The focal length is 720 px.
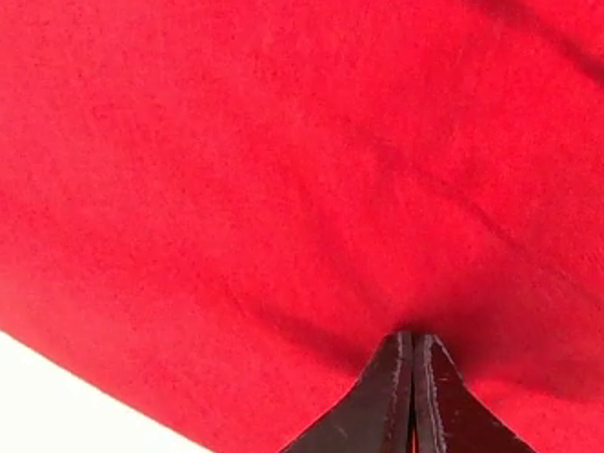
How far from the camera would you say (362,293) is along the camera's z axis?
149 mm

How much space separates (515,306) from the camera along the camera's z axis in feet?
0.462

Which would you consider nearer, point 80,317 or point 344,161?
point 344,161

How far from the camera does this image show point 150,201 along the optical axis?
0.152 meters

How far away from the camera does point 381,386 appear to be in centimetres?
10.9

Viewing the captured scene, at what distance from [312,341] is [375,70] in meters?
0.064

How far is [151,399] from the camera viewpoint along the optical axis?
18.4 cm

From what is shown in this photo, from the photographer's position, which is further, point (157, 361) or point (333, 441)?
point (157, 361)

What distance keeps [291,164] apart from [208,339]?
0.051 metres

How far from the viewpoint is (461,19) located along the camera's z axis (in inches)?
4.65

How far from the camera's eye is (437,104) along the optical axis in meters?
0.126

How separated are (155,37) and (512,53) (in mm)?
62

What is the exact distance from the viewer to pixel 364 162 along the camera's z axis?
0.135 m

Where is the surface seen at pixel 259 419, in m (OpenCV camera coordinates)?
(-0.010, 0.047, 0.176)

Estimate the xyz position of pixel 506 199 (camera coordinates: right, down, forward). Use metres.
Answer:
(0.038, -0.005, 0.131)

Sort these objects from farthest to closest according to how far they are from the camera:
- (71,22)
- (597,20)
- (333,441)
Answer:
(71,22) → (597,20) → (333,441)

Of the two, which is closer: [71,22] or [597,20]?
[597,20]

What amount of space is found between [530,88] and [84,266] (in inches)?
4.00

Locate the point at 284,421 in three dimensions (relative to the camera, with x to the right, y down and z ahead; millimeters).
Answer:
(-4, 47, 173)

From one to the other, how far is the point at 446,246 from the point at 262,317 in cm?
4.6

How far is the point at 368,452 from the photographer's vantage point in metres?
0.083

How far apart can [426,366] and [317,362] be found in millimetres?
48

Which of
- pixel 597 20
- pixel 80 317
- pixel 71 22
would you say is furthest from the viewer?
pixel 80 317
